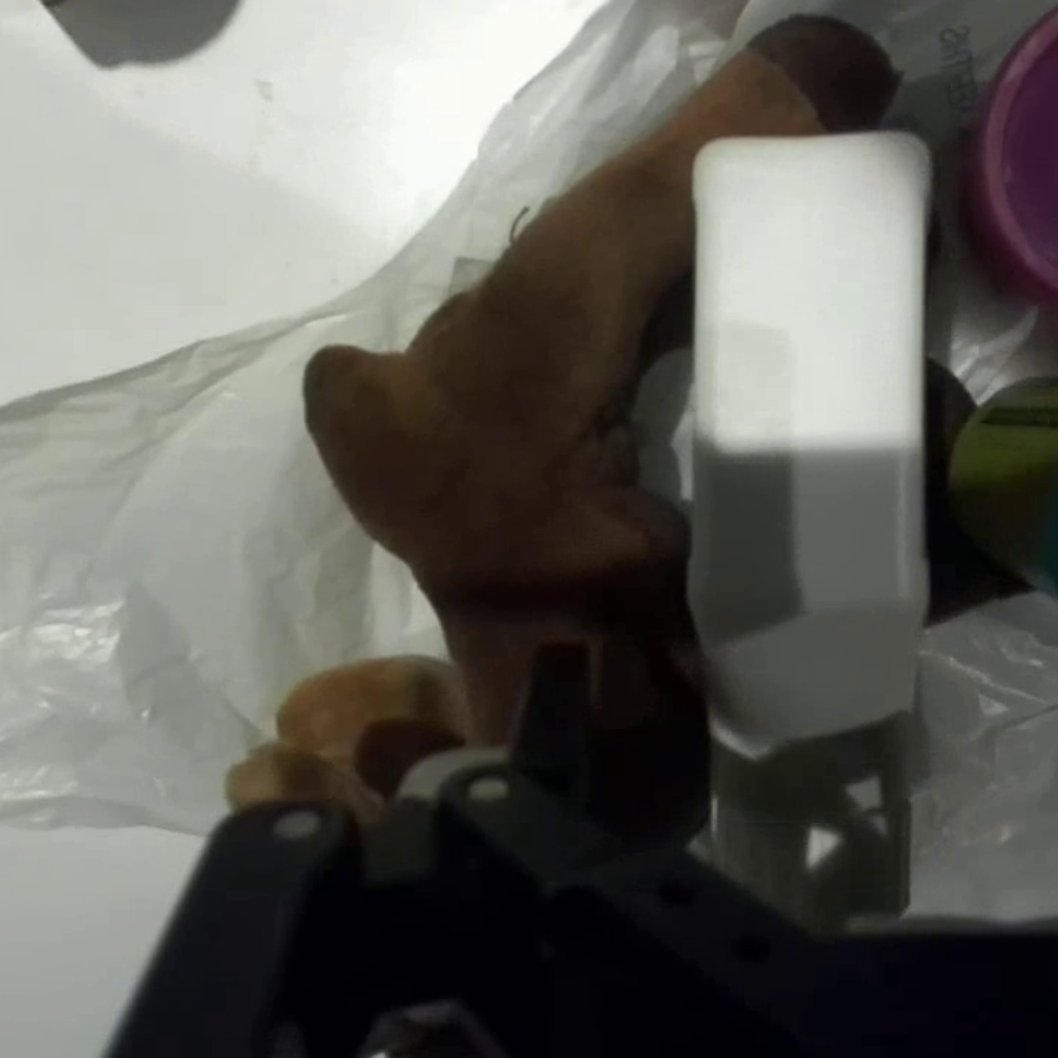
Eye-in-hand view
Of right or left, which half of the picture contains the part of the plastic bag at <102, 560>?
Left
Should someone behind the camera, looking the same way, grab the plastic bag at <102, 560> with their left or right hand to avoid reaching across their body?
Left
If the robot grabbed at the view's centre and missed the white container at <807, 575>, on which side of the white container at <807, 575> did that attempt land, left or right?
Left
